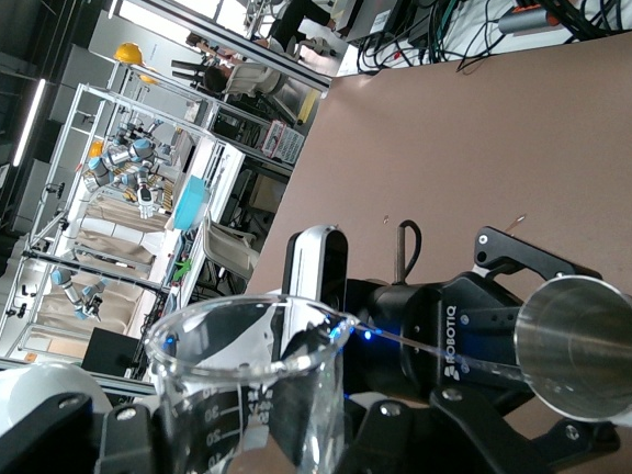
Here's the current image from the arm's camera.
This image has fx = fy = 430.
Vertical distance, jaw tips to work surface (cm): 37
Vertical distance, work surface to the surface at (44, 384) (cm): 46
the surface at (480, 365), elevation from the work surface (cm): 26
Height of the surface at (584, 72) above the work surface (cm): 0
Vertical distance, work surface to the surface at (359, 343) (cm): 29
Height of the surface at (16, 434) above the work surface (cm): 45
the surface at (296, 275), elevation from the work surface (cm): 33
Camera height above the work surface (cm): 44
